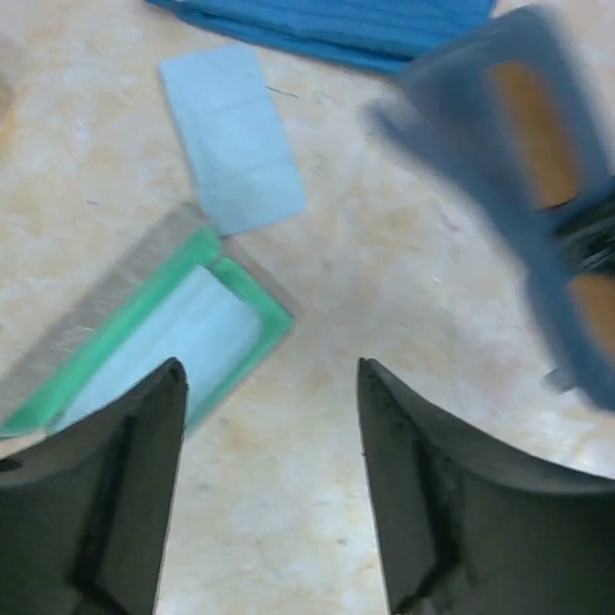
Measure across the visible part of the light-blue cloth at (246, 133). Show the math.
Real size ≈ 6.8 cm
Endpoints: (186, 152), (281, 123)
Apparent size = sqrt((281 - 186)^2 + (152 - 123)^2) = 99 px
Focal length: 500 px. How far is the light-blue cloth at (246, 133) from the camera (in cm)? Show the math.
Depth = focal length * real size / apparent size = 500 * 6.8 / 99 = 34.3 cm
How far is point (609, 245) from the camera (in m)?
0.137
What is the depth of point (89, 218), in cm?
34.3
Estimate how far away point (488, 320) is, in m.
0.317
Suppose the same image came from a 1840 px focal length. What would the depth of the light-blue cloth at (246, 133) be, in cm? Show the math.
Depth = focal length * real size / apparent size = 1840 * 6.8 / 99 = 126.4 cm
